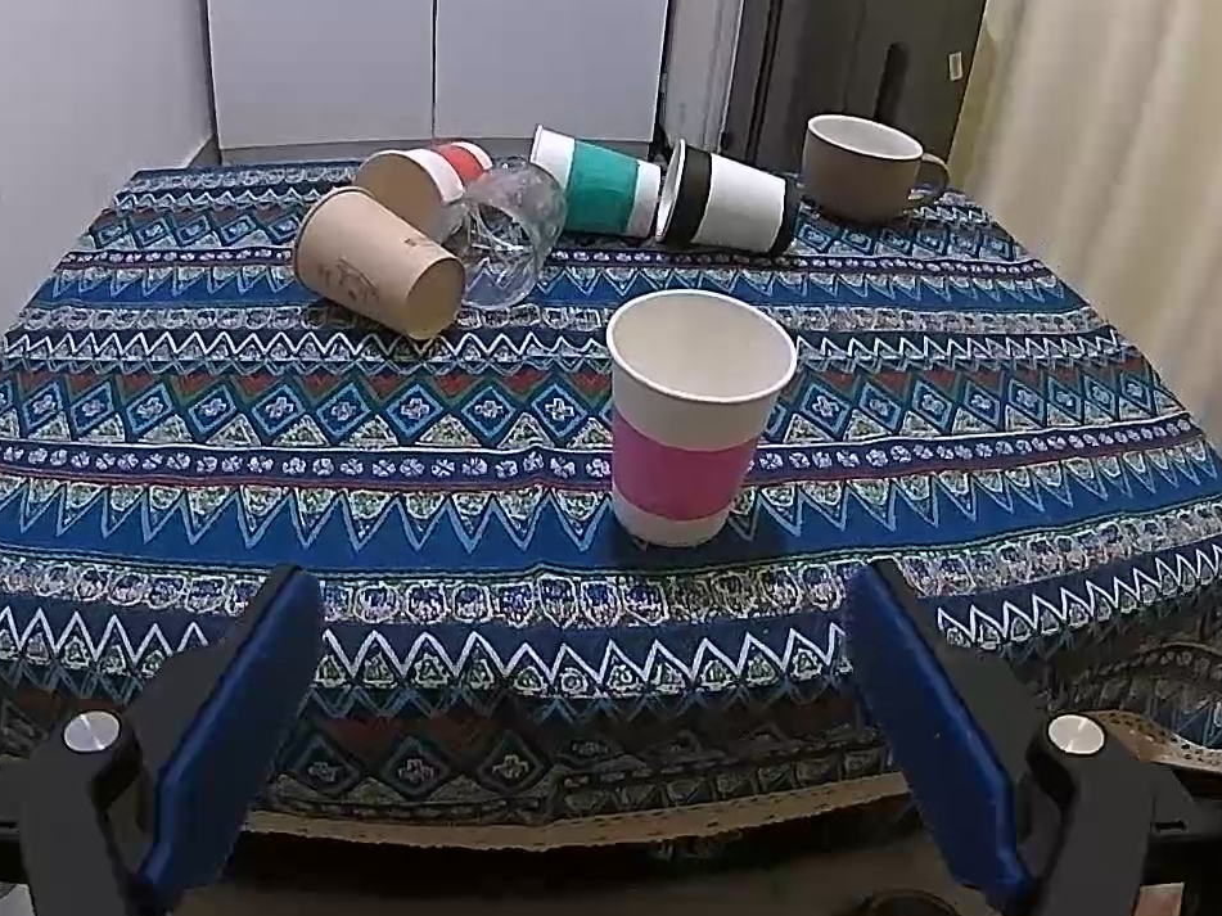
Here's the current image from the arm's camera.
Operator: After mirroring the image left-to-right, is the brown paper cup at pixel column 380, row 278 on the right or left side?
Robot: right
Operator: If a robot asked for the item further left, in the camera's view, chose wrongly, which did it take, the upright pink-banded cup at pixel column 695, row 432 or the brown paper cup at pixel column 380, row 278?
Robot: the upright pink-banded cup
